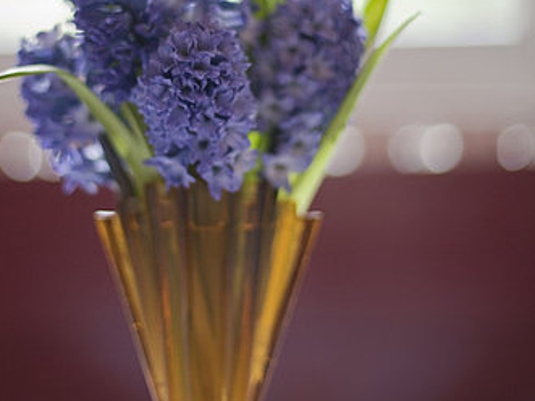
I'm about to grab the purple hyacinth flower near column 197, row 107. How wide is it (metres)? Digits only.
0.066
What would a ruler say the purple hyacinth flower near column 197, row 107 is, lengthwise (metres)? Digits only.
0.101
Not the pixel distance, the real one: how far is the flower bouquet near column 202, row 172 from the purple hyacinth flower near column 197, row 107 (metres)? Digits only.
0.042
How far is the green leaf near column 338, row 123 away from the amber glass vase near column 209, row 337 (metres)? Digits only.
0.154
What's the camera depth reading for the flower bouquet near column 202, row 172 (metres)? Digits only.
0.969
